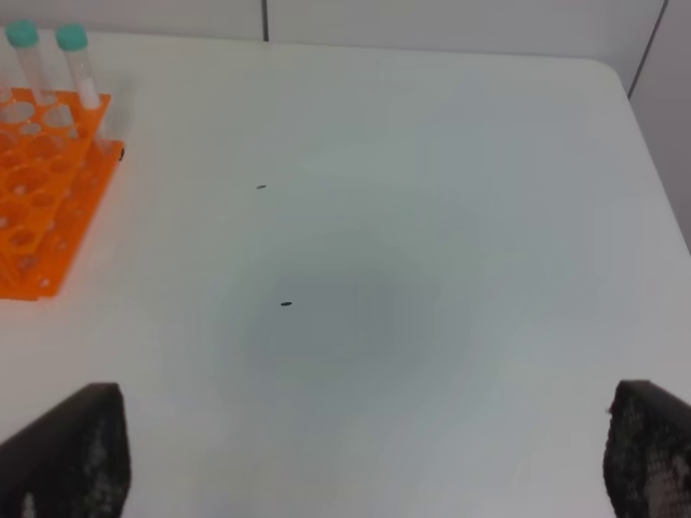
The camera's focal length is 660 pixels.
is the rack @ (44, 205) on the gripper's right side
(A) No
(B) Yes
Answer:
(A) No
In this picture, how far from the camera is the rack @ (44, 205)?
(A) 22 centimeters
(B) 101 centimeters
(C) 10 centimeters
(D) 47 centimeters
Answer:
(D) 47 centimeters
